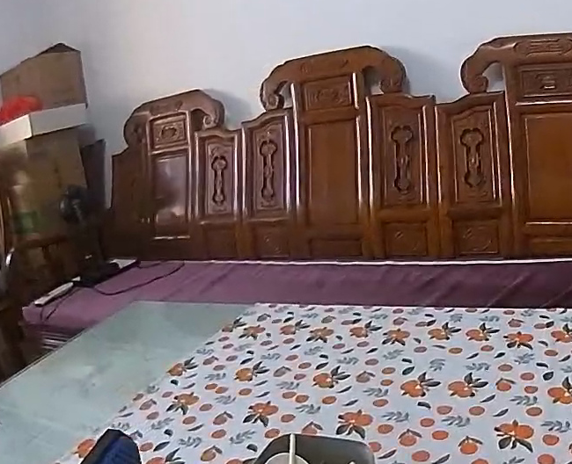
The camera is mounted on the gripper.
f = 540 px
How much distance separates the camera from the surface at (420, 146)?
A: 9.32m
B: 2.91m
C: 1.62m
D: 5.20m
C
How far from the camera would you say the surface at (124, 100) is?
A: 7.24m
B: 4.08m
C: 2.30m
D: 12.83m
C
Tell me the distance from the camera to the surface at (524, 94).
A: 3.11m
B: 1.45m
B
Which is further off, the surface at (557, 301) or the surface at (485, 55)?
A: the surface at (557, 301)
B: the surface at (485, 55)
B
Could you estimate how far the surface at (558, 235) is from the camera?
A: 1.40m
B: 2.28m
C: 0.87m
A
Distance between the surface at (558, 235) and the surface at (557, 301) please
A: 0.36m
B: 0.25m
A
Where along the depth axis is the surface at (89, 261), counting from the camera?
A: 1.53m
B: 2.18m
B
